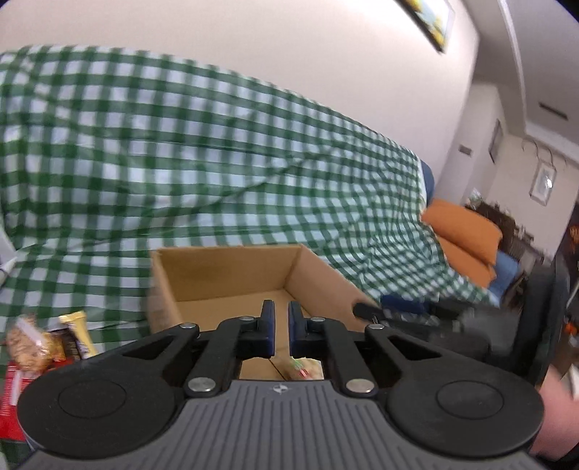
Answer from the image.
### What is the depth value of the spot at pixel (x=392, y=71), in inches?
Approximately 40.3 inches

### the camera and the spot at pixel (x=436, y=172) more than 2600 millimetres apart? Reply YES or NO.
NO

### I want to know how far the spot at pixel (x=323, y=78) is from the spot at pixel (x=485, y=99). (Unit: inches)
Approximately 110.0 inches

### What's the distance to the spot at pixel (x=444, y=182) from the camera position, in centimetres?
Approximately 269.5 centimetres

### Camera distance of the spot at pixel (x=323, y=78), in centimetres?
Approximately 83.5 centimetres

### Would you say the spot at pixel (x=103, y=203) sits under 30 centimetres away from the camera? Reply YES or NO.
NO

